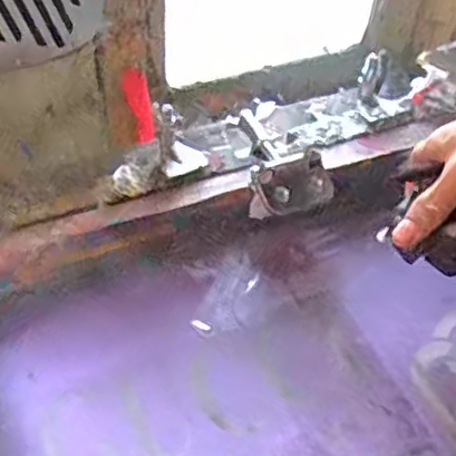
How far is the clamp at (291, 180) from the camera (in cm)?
57.9
